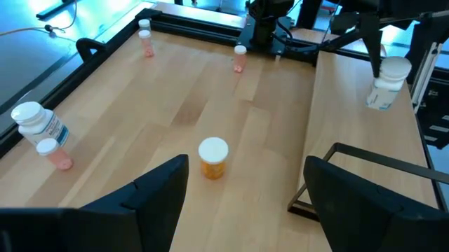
Input: In a straight line, how far is the white bottle at pixel (41, 126) from the fingertips, in centimetres?
Output: 39.4
Input: Tell me whether the white cap at pixel (212, 149) is left or right of the end effector.
Output: left
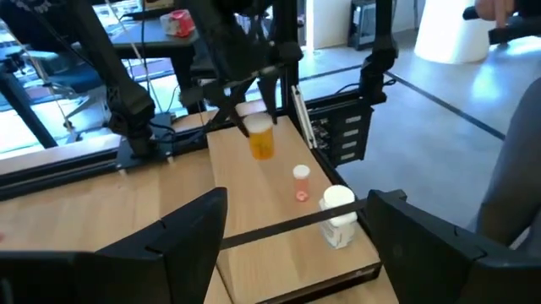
Input: In a straight line, how far is the small white bottle from the fingertips, in centimetres?
Output: 25.4
Input: Tell me whether the white cap at pixel (301, 170) is left or right of the end effector.
Output: right
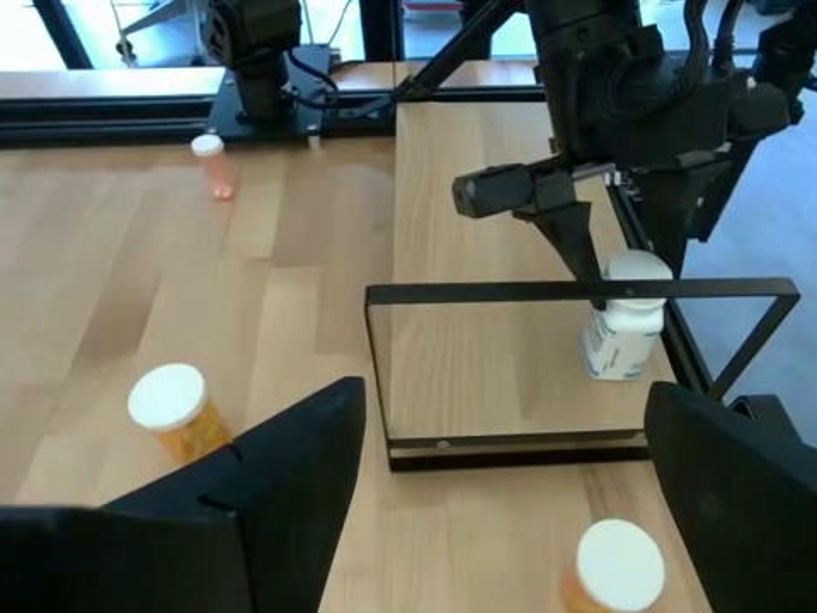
Input: In a straight line, how far is the white cap at pixel (620, 561) from the fingertips, in centimetres?
Output: 21.9
Input: Tell me whether the white bottle at pixel (620, 332) is left or right of the end effector.
Output: right
